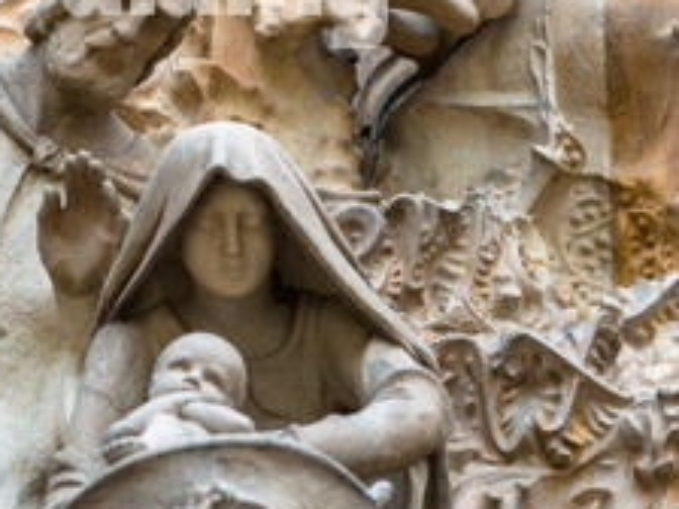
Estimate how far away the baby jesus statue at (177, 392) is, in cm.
492.2
